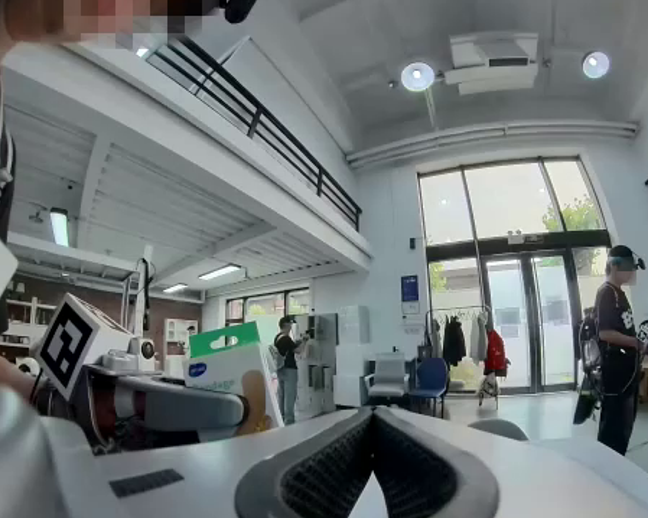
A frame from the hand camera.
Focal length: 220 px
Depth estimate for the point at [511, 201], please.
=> 318.9 cm
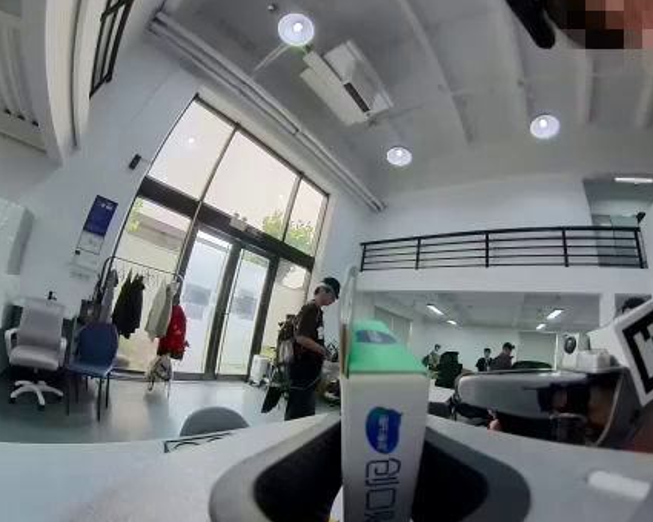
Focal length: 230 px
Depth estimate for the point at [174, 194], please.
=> 330.8 cm
